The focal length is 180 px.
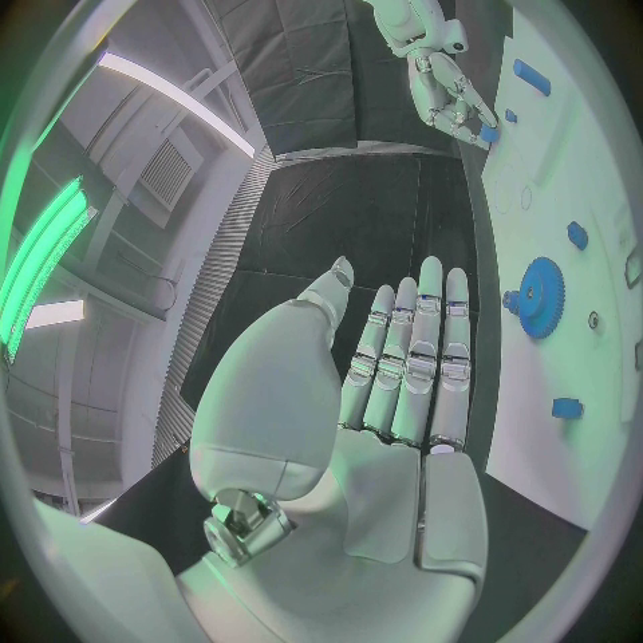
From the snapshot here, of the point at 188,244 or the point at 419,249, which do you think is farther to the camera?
the point at 188,244

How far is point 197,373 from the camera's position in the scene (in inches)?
33.95

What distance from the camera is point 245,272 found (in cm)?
98.8

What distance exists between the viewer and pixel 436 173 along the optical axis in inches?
29.79

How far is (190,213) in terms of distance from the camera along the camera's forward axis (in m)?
1.38

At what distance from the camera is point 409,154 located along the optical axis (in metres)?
0.86

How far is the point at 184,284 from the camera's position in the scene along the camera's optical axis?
4.039 ft

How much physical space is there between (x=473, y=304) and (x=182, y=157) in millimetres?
2512

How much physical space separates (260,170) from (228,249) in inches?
28.02

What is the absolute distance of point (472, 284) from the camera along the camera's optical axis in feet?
1.86

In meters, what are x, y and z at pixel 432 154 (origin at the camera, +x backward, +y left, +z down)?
(-0.808, -0.658, -0.830)

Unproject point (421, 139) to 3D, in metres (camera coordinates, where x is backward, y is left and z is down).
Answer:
(-0.870, -0.648, -0.986)

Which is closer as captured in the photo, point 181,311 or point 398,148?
point 398,148

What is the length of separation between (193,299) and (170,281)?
0.41m

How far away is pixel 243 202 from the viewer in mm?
1274

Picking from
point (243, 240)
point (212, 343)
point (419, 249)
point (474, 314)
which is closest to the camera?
point (474, 314)

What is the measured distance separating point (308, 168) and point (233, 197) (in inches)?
30.76

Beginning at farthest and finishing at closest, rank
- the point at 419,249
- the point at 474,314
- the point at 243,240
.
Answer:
the point at 243,240 > the point at 419,249 > the point at 474,314

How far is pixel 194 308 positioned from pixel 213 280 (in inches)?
8.86

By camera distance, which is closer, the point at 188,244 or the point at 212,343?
the point at 212,343

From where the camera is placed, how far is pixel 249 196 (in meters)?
1.26

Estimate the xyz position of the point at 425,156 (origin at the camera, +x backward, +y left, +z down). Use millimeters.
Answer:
(-820, -613, -818)

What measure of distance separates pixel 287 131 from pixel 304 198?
50.7 cm
